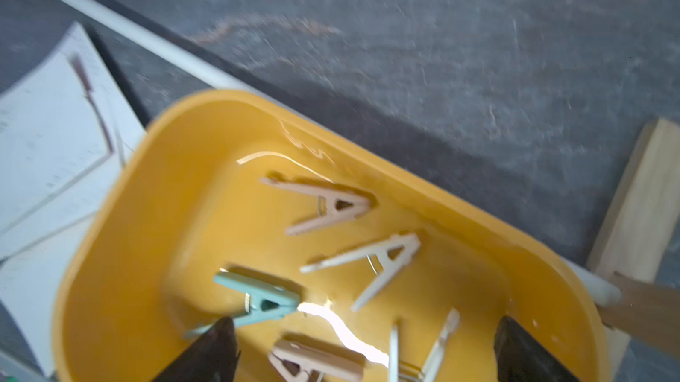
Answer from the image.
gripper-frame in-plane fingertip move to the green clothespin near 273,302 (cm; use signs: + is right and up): (-6.1, -7.0)
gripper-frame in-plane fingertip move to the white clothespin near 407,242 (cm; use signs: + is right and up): (+2.8, -3.3)
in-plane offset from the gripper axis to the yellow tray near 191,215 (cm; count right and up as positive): (-12.1, -2.7)
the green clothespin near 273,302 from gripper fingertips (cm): 11.7
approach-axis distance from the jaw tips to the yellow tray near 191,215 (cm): 10.3
